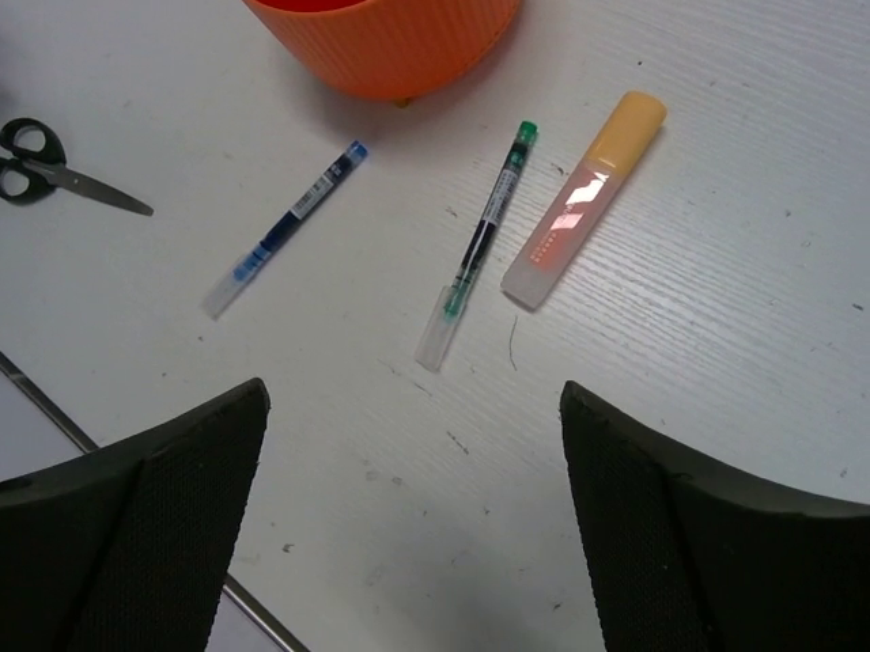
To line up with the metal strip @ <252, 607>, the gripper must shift left.
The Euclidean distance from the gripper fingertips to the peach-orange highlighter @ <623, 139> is 18.5 centimeters.
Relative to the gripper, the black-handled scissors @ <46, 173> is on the left.
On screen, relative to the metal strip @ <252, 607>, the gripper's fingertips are higher.
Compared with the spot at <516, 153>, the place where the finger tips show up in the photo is lower.
